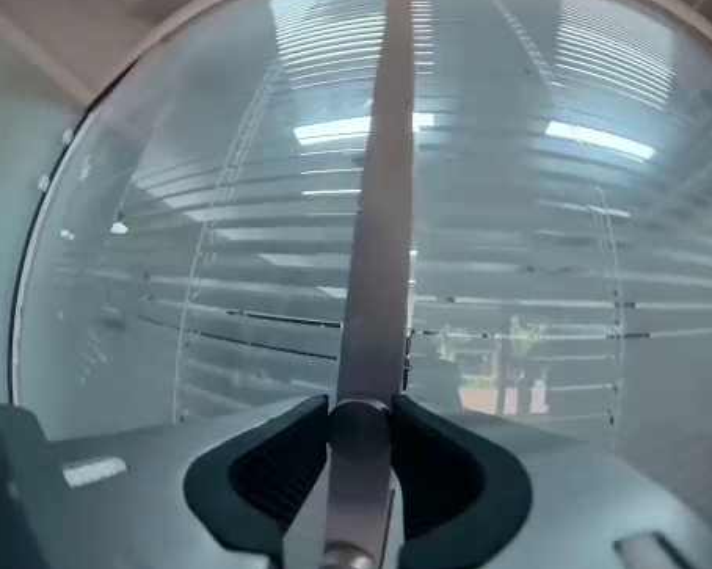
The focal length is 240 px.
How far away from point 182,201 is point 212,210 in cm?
6.6

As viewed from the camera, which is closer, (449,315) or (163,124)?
(449,315)

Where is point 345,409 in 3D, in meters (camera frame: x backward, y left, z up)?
(-0.102, 0.005, -0.058)

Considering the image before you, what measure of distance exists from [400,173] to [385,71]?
0.091 metres

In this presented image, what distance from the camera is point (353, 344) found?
0.370 ft

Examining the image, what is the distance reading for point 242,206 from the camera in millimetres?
235

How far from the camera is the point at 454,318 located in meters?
0.174

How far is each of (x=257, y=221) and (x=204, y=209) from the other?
0.087 metres

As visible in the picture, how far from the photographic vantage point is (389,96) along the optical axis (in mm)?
131

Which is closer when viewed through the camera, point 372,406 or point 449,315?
point 372,406

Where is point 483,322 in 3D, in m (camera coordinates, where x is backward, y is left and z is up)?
(-0.168, -0.099, -0.029)

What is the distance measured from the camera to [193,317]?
0.217 meters

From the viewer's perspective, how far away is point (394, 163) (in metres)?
0.125

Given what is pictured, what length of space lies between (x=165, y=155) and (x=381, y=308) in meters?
0.436

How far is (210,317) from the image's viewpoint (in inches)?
8.36

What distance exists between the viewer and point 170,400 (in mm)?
201

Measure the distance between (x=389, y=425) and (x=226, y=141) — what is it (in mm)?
359

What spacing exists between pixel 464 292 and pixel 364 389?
0.114m

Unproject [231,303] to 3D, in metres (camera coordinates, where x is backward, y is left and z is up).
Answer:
(-0.211, 0.119, -0.018)

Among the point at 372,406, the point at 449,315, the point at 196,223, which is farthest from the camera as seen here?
the point at 196,223

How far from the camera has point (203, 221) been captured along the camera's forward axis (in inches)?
9.53

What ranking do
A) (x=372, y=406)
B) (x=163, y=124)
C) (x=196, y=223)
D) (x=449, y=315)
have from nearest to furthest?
1. (x=372, y=406)
2. (x=449, y=315)
3. (x=196, y=223)
4. (x=163, y=124)

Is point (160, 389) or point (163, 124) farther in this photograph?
point (163, 124)
